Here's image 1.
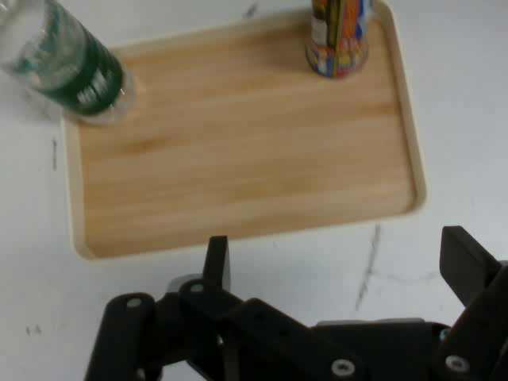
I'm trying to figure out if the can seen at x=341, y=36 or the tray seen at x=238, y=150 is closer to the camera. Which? the can
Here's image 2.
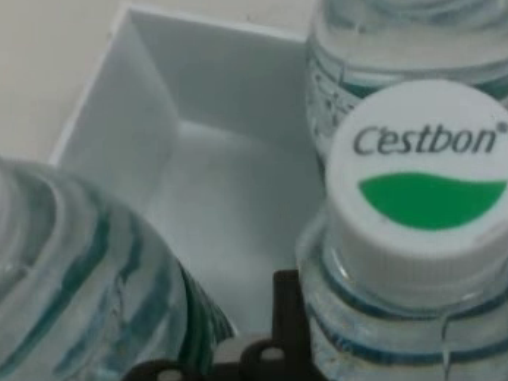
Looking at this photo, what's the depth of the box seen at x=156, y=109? 33.7cm
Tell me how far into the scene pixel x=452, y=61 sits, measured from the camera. 18.5cm
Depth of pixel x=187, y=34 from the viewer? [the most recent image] 29.8cm
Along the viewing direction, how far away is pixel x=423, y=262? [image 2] 13.8cm
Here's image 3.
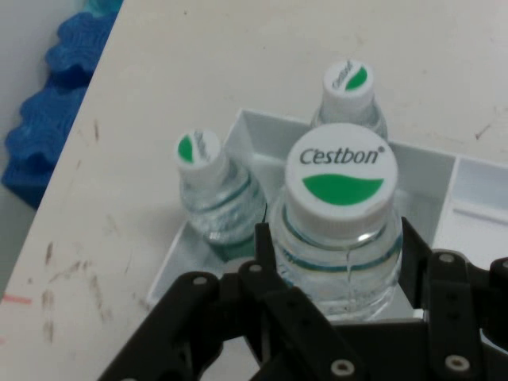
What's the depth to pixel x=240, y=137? 45.8cm
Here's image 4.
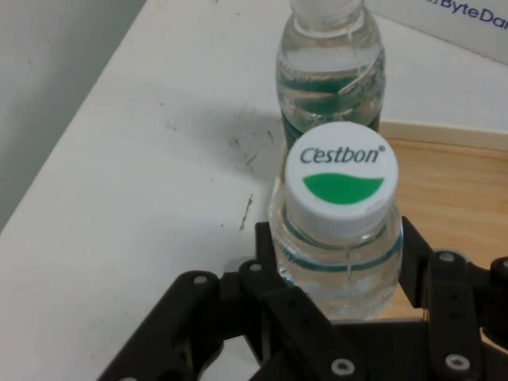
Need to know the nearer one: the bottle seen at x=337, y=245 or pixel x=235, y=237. the bottle seen at x=337, y=245
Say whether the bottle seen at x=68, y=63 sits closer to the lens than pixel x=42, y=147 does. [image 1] yep
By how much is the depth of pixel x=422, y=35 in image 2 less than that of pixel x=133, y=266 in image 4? 17.7cm
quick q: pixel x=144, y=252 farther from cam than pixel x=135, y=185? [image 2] nope
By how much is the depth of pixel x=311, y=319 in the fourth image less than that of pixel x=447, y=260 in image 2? 3.0cm
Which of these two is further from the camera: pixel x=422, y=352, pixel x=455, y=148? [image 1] pixel x=455, y=148
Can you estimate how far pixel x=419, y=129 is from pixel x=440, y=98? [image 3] 4.6cm
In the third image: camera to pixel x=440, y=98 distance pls 51.1cm
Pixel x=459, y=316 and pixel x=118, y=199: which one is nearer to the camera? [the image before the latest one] pixel x=459, y=316
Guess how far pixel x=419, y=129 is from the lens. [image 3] 49.6cm
